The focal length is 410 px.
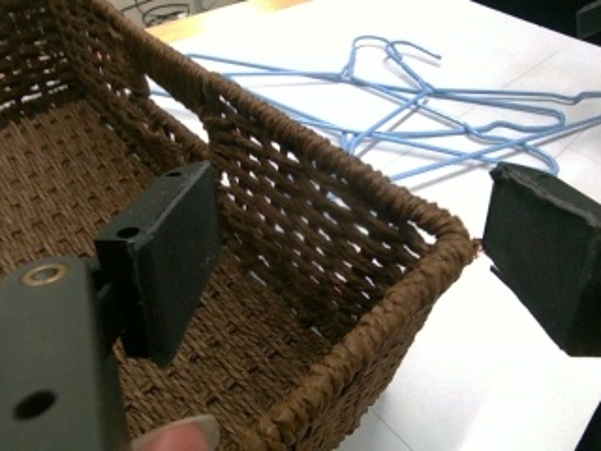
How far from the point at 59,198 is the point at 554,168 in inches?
15.22

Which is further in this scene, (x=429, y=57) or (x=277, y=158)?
(x=429, y=57)

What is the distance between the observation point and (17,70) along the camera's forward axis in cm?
34.9

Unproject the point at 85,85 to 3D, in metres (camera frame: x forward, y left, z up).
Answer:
(0.363, 0.185, 0.121)

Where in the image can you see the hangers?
[451, 104]

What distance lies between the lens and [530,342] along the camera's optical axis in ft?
0.747

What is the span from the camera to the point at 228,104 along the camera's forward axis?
0.196m

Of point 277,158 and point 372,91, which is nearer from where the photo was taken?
point 277,158

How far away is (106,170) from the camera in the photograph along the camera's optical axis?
314 mm

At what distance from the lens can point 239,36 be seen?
0.482 meters

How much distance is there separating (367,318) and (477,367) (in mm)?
150

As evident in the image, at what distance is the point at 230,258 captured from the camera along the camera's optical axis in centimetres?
26.2

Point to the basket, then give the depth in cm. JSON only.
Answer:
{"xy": [322, 198], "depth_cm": 17.0}

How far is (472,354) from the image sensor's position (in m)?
0.223

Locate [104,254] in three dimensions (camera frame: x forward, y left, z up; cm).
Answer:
(7.9, 3.7, -0.5)

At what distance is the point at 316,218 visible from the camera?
0.179 metres

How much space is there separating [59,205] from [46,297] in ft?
0.832

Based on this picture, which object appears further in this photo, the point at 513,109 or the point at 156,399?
the point at 513,109
